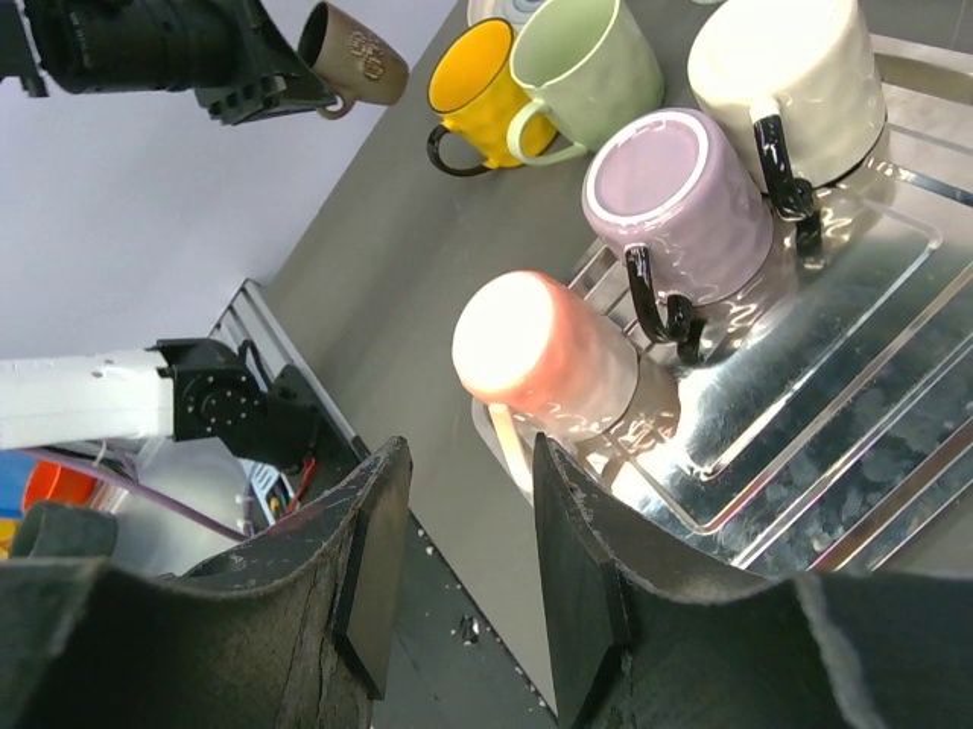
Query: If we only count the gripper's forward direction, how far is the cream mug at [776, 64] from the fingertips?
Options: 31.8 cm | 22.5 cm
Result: 22.5 cm
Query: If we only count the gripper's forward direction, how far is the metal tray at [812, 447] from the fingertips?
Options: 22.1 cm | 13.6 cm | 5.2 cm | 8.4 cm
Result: 8.4 cm
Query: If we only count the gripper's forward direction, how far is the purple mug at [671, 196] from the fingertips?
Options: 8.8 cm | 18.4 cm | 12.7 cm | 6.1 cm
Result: 18.4 cm
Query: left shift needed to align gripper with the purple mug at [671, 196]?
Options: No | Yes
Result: No
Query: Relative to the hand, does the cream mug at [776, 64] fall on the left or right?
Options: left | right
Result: right
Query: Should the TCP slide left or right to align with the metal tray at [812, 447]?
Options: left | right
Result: right
